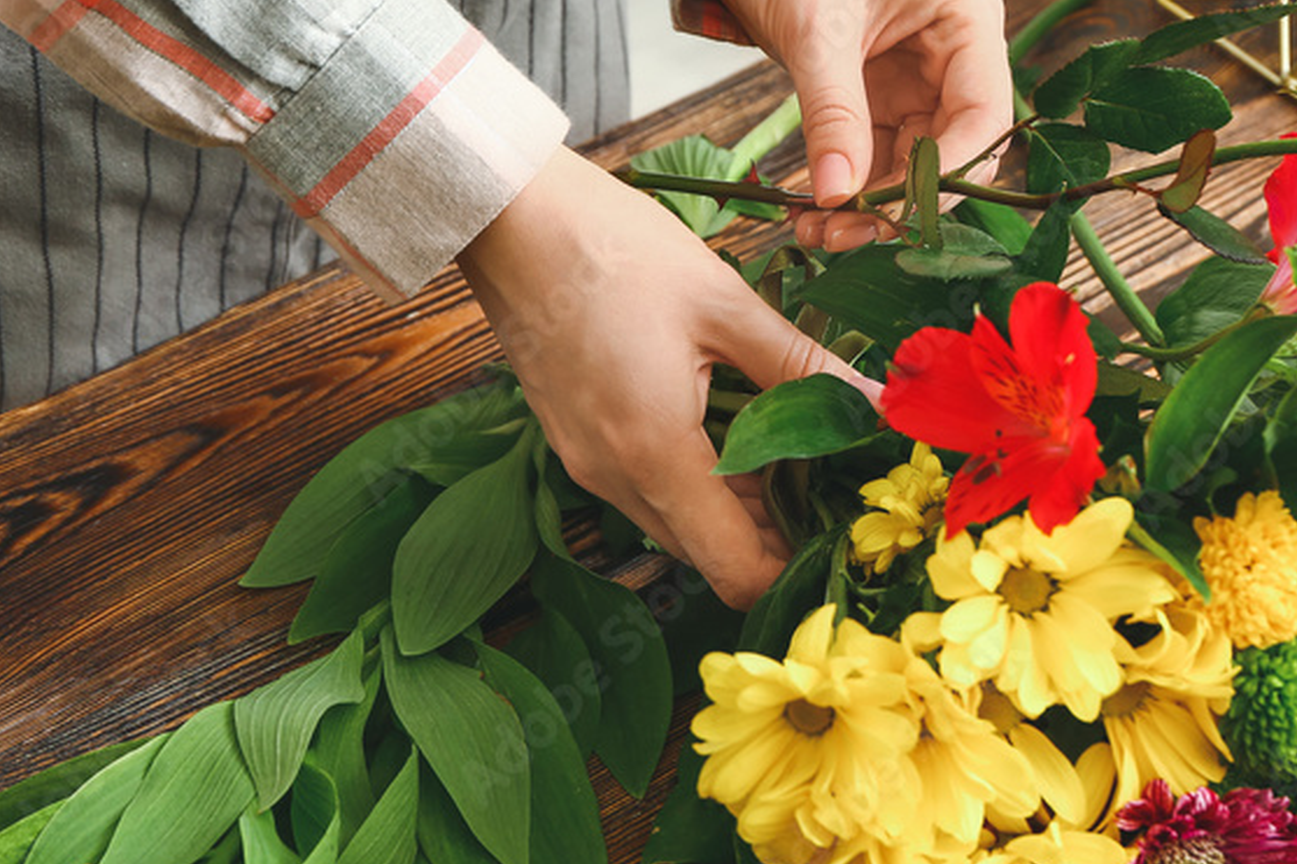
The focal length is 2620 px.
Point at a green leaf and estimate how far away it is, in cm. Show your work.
Pixel: (369, 480)
Endpoints: (243, 578), (511, 383)
Apparent size = sqrt((511 - 243)^2 + (578 - 383)^2) = 331 px
Physical size: about 11.8 cm
Depth = focal length * physical size / apparent size = 2620 * 11.8 / 331 = 93.4 cm
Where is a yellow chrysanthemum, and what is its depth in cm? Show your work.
Pixel: (1039, 606)
Endpoints: (913, 648), (1160, 569)
Apparent size = sqrt((1160 - 913)^2 + (648 - 569)^2) = 259 px
Physical size: about 7.1 cm
Depth = focal length * physical size / apparent size = 2620 * 7.1 / 259 = 71.8 cm
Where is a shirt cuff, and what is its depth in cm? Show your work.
Pixel: (408, 140)
Endpoints: (322, 236), (490, 43)
Apparent size = sqrt((490 - 322)^2 + (236 - 43)^2) = 256 px
Physical size: about 8.6 cm
Depth = focal length * physical size / apparent size = 2620 * 8.6 / 256 = 88.0 cm
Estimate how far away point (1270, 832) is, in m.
0.734
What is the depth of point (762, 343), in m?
0.859
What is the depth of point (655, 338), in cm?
85.8
